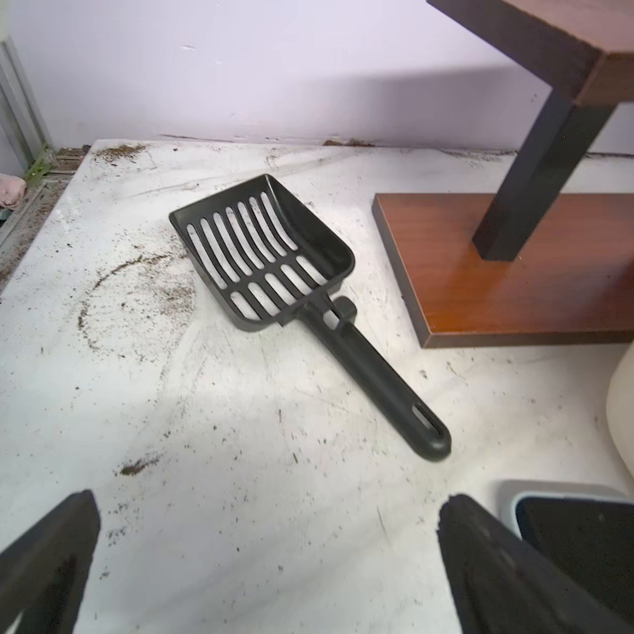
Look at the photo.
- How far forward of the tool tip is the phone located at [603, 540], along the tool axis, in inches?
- 1.6 inches
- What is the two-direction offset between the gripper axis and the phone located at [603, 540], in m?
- right by 0.155 meters / down by 0.077 meters
